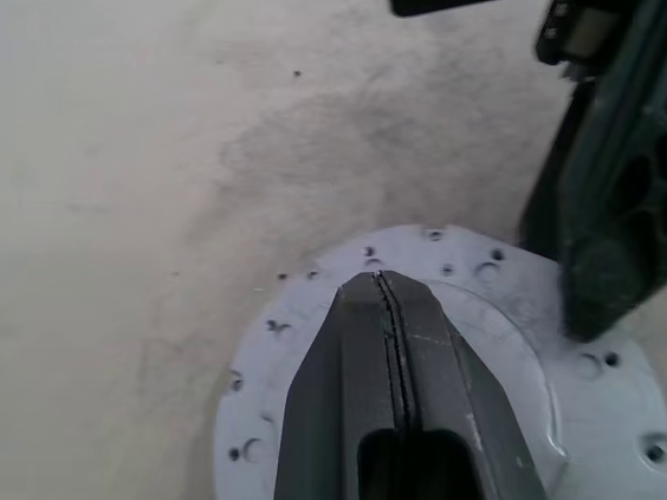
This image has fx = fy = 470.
Which is farther from the spot the photo was taken from, pixel (209, 290) or the lid at (506, 319)? -> Pixel (209, 290) is further away.
How far from the lid at (506, 319) is pixel (209, 290)? Measure in centimetres. -> Estimated: 8.8 centimeters.
From this vantage point, how far off is pixel (209, 205)? Measure in centimetres. -> Estimated at 16.0 centimeters.
Find out if pixel (635, 384) is farther than 20 centimeters from the camera
Yes or no? -> no
Given 10 centimeters, is pixel (442, 406) nearer the camera than that? Yes or no? -> yes
Between pixel (442, 406) and pixel (635, 384), how far is it? Measure in centimetres. -> I'd say 5.8 centimeters.
Which is farther from the spot the photo was taken from, pixel (258, 247) or pixel (628, 448)? -> Pixel (258, 247) is farther.
